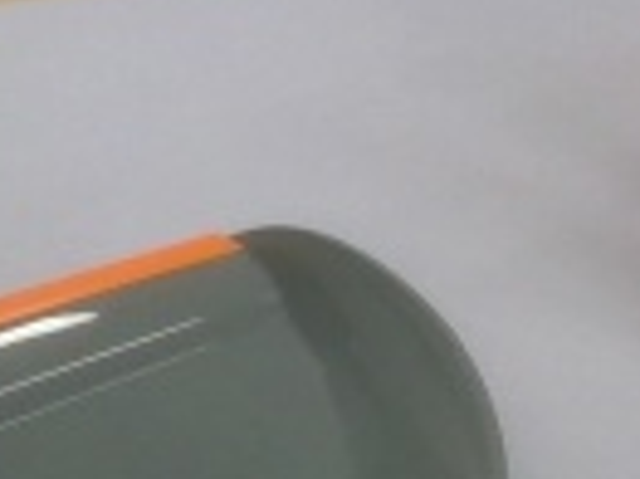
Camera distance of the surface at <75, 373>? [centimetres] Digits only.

23.3

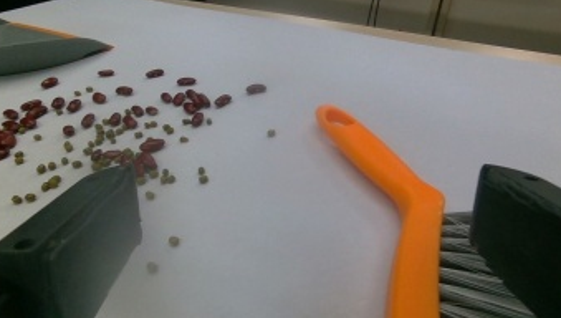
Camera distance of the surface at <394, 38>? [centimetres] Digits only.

46.2

